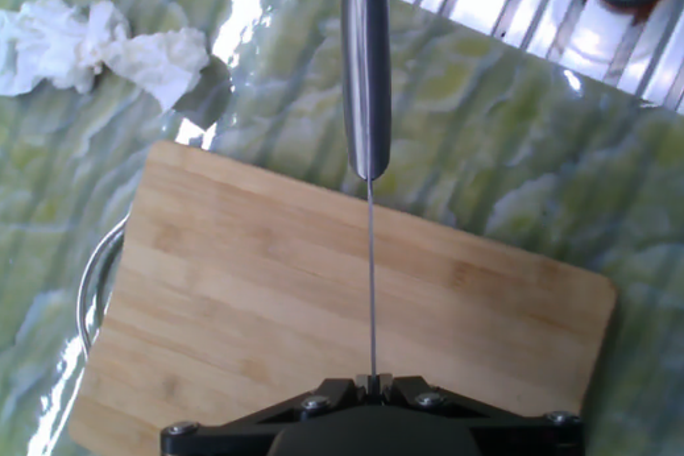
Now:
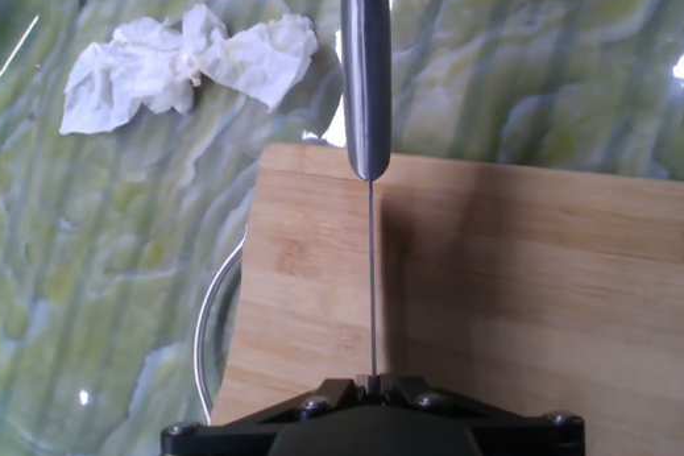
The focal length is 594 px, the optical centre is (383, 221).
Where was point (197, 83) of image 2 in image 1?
[98, 71]
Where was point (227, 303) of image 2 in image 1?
[108, 265]
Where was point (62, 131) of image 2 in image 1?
out of view
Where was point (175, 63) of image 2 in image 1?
[80, 50]
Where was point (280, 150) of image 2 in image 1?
[166, 147]
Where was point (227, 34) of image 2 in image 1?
[129, 33]
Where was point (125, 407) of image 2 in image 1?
[13, 336]
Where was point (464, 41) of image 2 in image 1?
[329, 85]
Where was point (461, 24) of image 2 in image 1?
[329, 70]
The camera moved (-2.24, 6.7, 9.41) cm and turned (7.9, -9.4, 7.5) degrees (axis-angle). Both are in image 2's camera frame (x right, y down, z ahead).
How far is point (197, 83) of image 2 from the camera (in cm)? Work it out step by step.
Match in image 1: (98, 71)
Lens distortion: small
Without the rotation = (98, 71) rotated by (-7.9, 9.4, -7.5) degrees = (204, 191)
Disparity in y = 191 - 83 = 108 px
Pixels from centre = 191 - 221 = -30 px
Depth = (focal length × move down - pixels from centre × move ahead) / disparity = (594 × 6.7 - (-30) × 9.41) / 108 = (3979.8 - (-282.3)) / 108 = 4262.1 / 108 = 39.5 cm
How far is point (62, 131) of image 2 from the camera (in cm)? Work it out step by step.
Match in image 1: out of view, so can't triangulate
Estimated depth ≈ 44.6 cm
